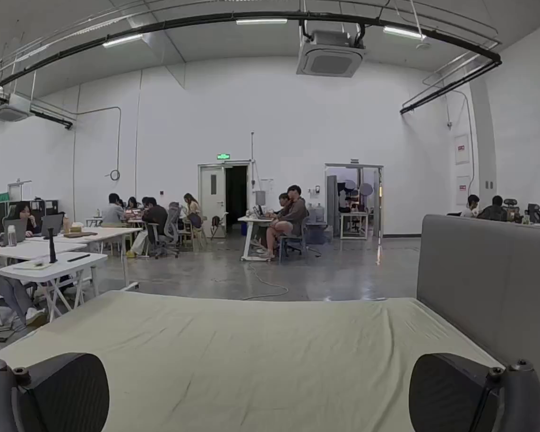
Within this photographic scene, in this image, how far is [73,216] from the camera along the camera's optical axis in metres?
7.191

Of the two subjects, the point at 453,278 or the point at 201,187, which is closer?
the point at 453,278

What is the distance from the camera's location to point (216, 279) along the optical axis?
356.5cm

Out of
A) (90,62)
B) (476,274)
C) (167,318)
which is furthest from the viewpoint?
(90,62)

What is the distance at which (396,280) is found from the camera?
342.2 cm

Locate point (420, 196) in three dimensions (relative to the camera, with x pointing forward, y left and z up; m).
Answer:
(7.250, -4.494, 0.596)

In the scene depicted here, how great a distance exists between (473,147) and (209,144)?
749.7 cm

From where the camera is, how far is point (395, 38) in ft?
18.065

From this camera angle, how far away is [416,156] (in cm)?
718.6

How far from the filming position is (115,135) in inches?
280.95

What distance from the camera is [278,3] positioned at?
4.371 metres

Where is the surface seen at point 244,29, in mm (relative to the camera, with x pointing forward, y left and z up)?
(5620, 567, 4638)

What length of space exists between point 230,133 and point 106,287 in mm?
5432

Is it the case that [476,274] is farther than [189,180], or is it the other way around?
[189,180]

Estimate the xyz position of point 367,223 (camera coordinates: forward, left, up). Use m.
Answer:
(7.288, -2.753, -0.194)

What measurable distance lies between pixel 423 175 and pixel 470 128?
2.057 m

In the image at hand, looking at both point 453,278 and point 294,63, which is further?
point 294,63

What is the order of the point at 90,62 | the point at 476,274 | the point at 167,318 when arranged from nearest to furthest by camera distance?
the point at 476,274, the point at 167,318, the point at 90,62

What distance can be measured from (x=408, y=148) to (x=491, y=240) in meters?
7.450

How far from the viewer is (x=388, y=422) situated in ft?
1.741

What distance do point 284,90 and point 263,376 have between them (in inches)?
298.19

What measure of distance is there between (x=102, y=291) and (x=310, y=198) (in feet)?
18.624

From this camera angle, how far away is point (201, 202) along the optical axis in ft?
23.845
